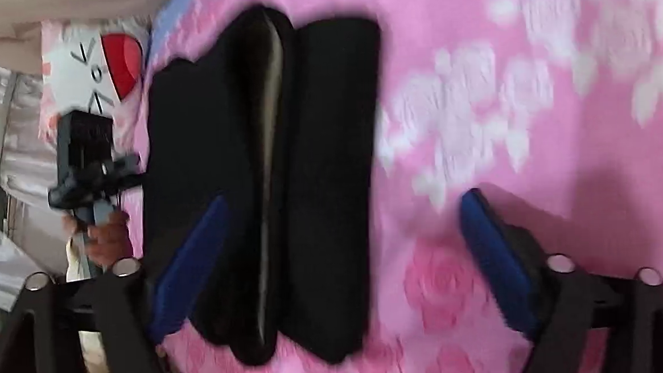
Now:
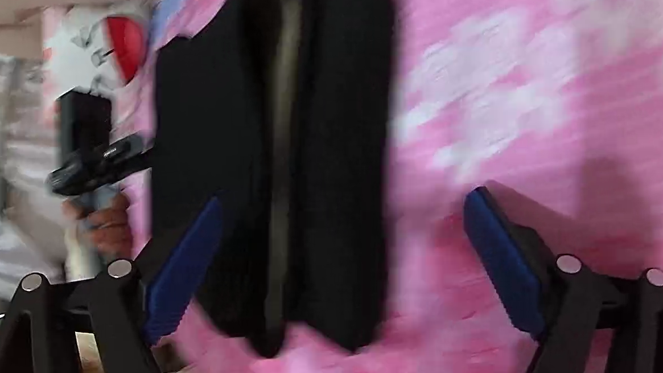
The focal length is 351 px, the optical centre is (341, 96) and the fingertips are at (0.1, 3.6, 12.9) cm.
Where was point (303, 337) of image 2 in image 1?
[291, 349]
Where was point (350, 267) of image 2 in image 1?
[337, 282]
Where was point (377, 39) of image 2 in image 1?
[362, 68]
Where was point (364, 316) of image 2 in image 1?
[349, 328]
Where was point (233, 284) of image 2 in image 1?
[222, 300]
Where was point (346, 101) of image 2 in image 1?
[333, 126]
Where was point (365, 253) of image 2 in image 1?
[351, 269]
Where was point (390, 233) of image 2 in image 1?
[375, 249]
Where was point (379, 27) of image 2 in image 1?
[363, 60]
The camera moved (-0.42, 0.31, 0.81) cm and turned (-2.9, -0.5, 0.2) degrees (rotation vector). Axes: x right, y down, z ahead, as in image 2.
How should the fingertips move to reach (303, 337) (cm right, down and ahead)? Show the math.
In image 1: (291, 349)
Lens distortion: too large to triangulate
Depth ≈ 16.8 cm
Right of the camera ≈ -2.2 cm
Down from the camera ≈ 14.0 cm
Offset = (right, down, depth) - fingertips = (-2.2, 14.0, 16.8) - (0.1, 3.6, 12.9) = (-2.3, 10.4, 3.9) cm
If I closed now, would that point be between the fingertips? no
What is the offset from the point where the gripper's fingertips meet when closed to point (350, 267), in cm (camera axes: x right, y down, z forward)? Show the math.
In image 1: (337, 282)
Lens distortion: too large to triangulate
Depth ≈ 13.5 cm
Right of the camera ≈ 0.4 cm
Down from the camera ≈ 7.2 cm
Offset = (right, down, depth) - fingertips = (0.4, 7.2, 13.5) - (0.1, 3.6, 12.9) = (0.3, 3.6, 0.6) cm
If I closed now, would that point be between the fingertips? no
